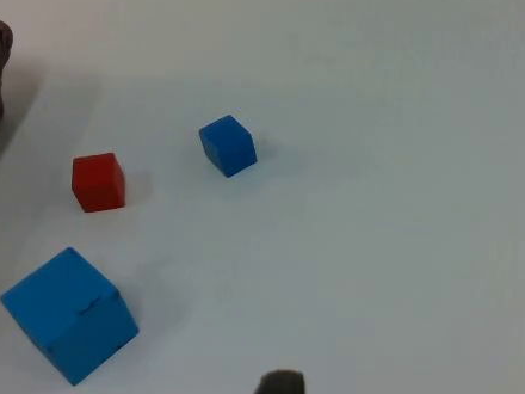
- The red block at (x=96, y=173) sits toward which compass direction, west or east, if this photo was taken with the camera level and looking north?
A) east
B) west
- B
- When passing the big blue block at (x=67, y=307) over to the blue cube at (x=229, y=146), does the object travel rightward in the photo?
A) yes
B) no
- A
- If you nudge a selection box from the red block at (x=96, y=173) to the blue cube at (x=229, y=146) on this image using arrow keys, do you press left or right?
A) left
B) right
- B
